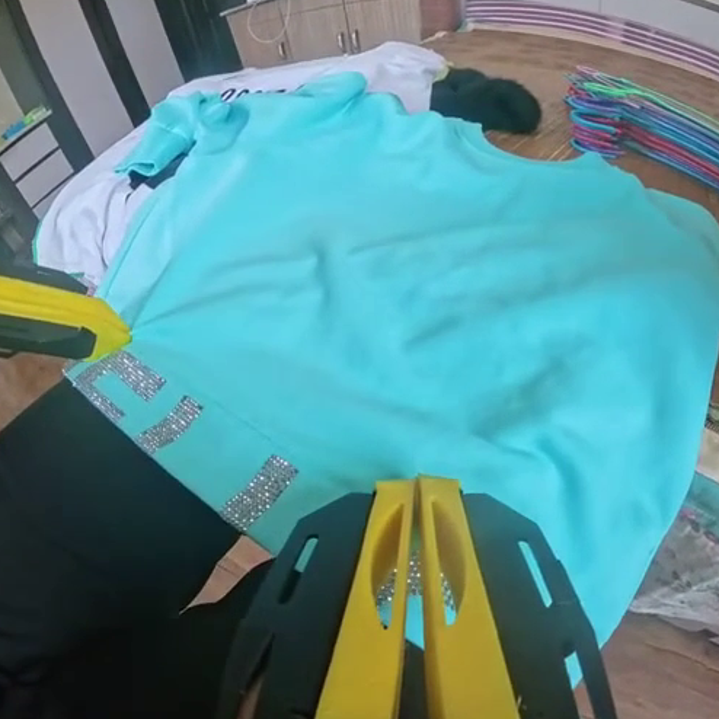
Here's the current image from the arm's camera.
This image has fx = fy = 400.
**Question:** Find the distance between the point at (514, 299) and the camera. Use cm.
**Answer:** approximately 30.1 centimetres

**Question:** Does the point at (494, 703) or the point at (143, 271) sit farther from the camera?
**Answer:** the point at (143, 271)

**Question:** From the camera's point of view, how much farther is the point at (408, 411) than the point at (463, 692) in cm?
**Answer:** approximately 21.9 centimetres

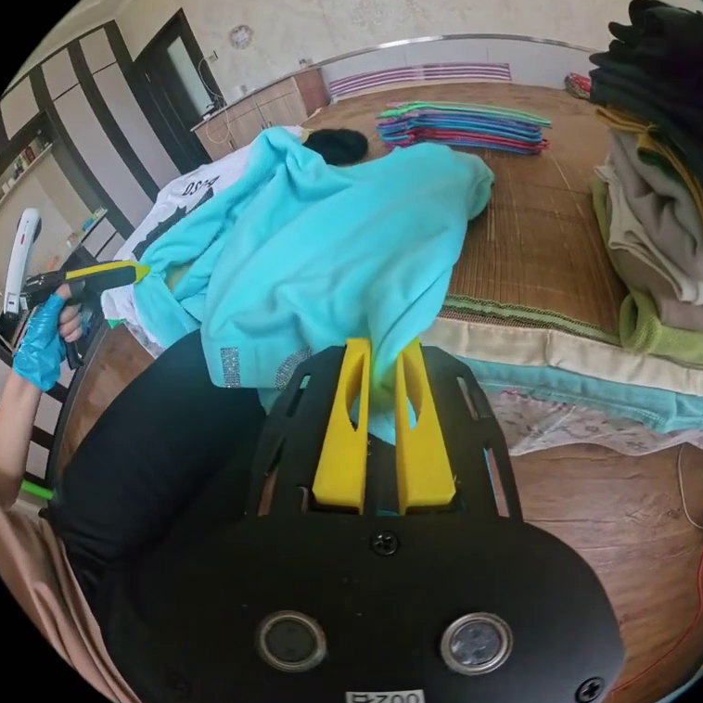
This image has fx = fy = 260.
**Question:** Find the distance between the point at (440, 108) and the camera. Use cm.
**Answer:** approximately 40.1 centimetres

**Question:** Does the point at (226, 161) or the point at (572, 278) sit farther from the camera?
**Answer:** the point at (226, 161)

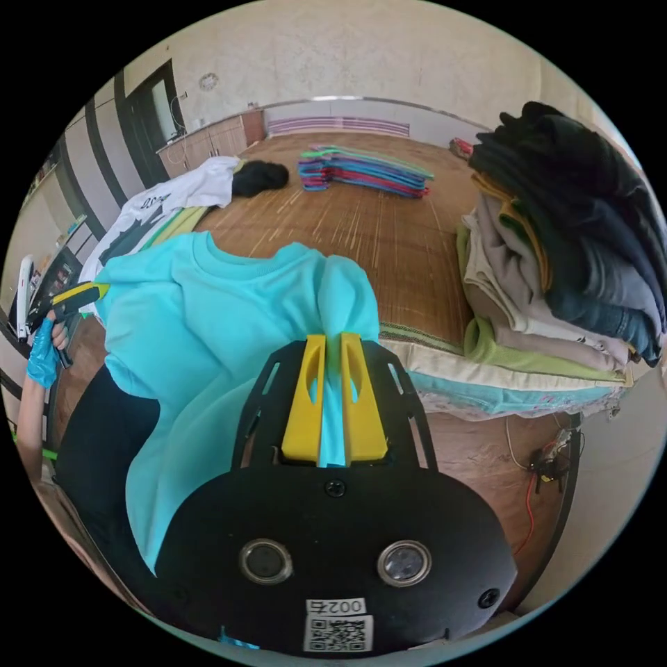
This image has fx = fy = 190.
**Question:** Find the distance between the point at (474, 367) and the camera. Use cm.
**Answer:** approximately 25.1 centimetres

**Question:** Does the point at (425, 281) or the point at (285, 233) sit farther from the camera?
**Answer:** the point at (285, 233)

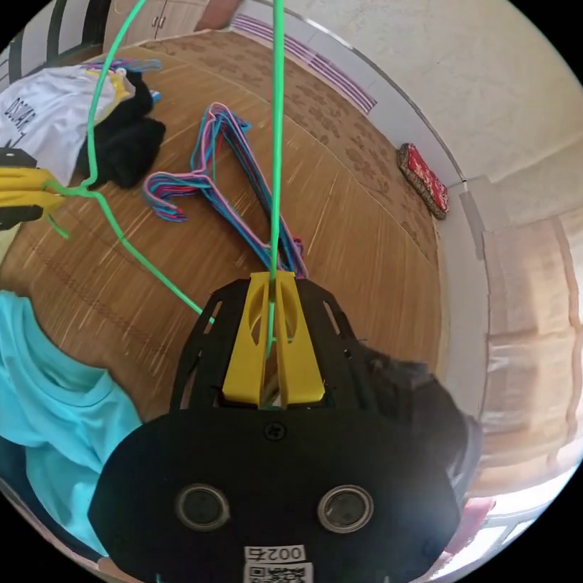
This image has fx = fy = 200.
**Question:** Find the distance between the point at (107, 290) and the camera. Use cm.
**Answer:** approximately 25.7 centimetres

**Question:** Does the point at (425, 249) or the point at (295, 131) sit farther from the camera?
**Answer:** the point at (425, 249)

